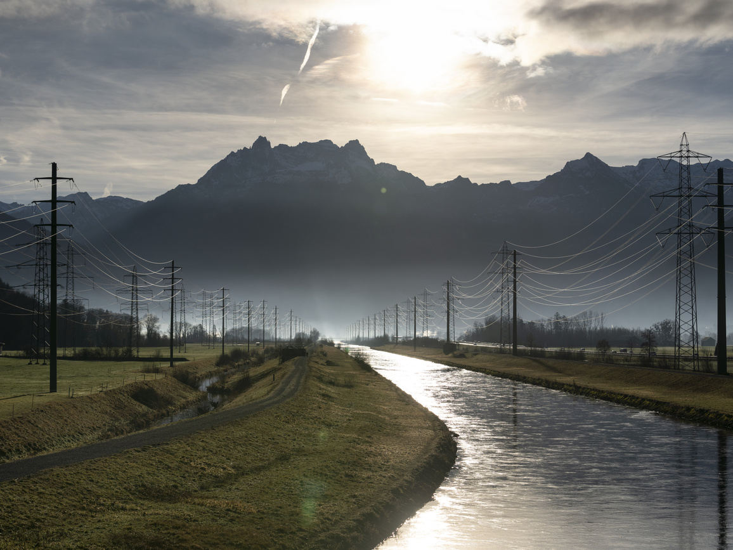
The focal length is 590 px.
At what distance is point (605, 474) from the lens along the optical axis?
27789mm

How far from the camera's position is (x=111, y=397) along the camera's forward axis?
4600 centimetres

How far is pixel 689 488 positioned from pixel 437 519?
11644mm

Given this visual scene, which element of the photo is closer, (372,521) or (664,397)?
(372,521)

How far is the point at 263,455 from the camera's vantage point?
27.1 meters

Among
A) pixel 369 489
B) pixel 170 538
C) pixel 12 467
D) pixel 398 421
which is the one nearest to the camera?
pixel 170 538

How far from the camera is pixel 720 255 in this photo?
173 feet

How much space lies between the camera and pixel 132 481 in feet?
66.1

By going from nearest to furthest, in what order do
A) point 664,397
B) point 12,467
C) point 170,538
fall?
point 170,538 < point 12,467 < point 664,397

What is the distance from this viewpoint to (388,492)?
22.9m

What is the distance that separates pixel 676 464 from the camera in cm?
2960

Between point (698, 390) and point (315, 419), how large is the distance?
34317mm

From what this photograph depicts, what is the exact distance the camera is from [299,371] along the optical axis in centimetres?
6918

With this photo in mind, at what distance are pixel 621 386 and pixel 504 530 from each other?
47.3m

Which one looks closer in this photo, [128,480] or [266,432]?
[128,480]

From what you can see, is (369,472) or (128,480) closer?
(128,480)

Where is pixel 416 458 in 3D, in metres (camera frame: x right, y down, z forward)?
(2.50, 9.12, 29.42)

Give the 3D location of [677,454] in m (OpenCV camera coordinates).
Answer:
(16.55, 9.56, 31.73)

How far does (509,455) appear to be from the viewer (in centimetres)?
3223

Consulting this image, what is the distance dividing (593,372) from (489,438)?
40.7 metres

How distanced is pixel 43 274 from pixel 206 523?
7115 centimetres

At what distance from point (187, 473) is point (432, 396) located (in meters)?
41.8

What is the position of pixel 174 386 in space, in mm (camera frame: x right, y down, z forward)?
(-20432, 11834, 62525)
